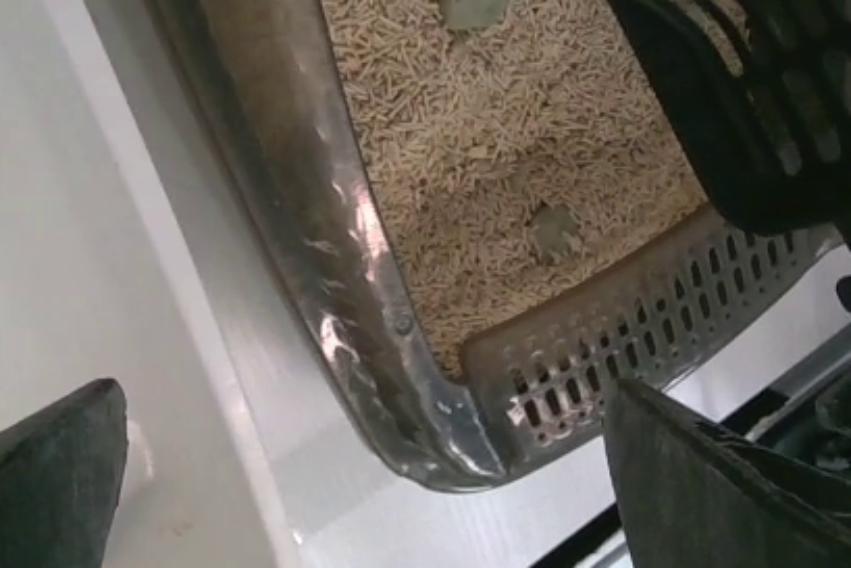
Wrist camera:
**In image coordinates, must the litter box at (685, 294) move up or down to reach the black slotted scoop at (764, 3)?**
up

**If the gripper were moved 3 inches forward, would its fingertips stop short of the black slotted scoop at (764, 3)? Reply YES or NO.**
YES

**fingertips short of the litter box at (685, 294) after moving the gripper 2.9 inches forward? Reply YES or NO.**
YES

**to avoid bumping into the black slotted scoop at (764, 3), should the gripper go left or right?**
left

